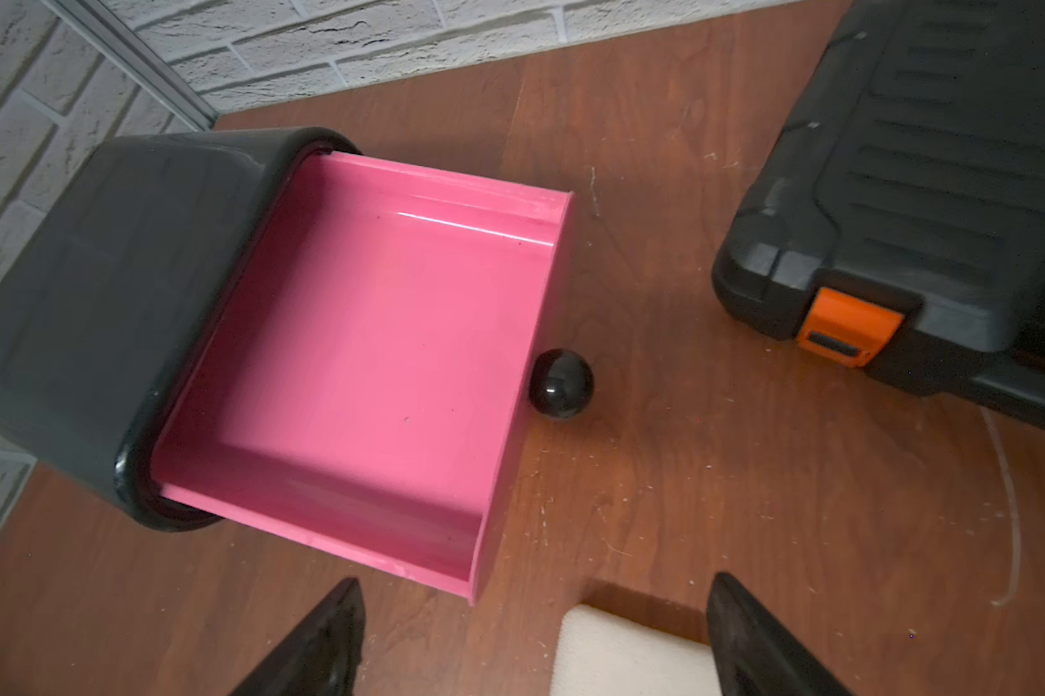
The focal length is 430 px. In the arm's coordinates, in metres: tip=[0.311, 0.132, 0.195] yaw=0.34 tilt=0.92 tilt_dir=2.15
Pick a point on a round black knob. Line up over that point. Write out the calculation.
Round black knob: at (561, 379)
Where the gripper would land: (629, 577)
Offset right in the picture ≈ -0.010 m
Offset up in the picture ≈ 0.074 m
Picture right, in the arm's axes = (cos(yaw), sin(yaw)) = (cos(0.34), sin(0.34)) = (0.943, 0.333)
Picture up, in the arm's axes = (-sin(yaw), cos(yaw)) = (-0.333, 0.943)
Move = offset right × picture right + offset up × picture up = -0.010 × (0.943, 0.333) + 0.074 × (-0.333, 0.943) = (-0.034, 0.066) m
Target = tip + move = (0.311, 0.132) + (-0.034, 0.066) = (0.277, 0.198) m
Length of the move = √((-0.034)² + 0.066²) = 0.074 m
Lined up before moving (within 0.02 m)? 0.074 ≥ 0.02, so no
